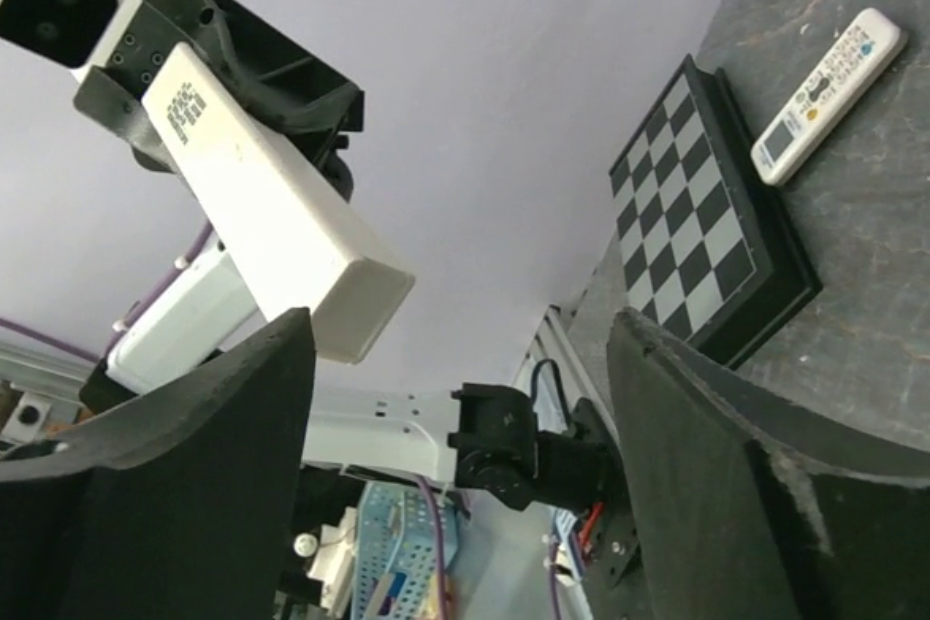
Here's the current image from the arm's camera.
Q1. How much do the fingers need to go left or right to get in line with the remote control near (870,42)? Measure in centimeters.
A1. right by 26.5 centimeters

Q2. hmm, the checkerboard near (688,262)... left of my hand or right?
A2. right

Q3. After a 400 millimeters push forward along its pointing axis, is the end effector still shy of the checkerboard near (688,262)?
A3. no

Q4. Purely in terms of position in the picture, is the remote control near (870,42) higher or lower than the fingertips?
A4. higher

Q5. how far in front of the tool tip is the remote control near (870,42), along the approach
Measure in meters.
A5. 0.302 meters

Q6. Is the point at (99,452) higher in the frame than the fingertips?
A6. no

